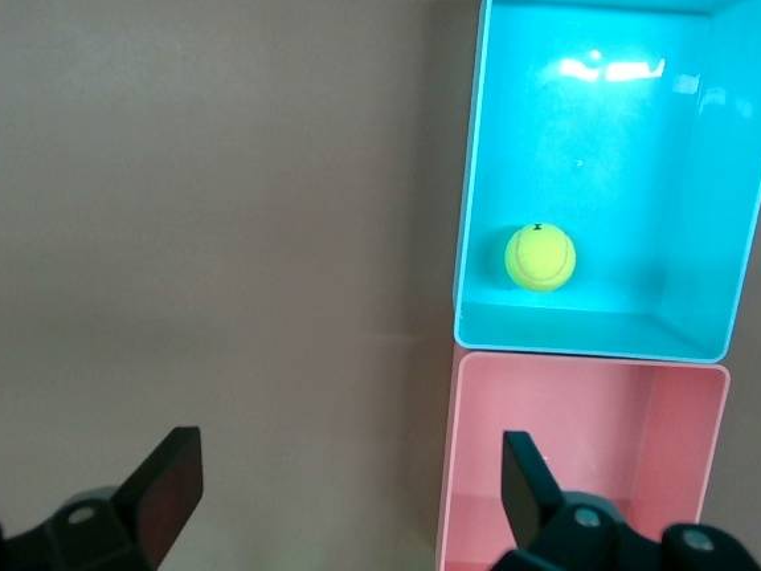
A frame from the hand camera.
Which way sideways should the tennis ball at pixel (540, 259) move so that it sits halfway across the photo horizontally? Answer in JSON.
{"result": "left"}
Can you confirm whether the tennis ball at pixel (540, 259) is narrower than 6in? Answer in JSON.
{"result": true}
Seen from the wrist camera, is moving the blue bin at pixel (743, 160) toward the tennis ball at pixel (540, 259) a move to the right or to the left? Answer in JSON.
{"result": "left"}
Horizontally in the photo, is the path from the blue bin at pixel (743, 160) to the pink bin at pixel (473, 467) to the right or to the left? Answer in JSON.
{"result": "left"}
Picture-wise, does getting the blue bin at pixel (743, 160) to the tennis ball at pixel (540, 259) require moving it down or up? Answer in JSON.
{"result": "down"}
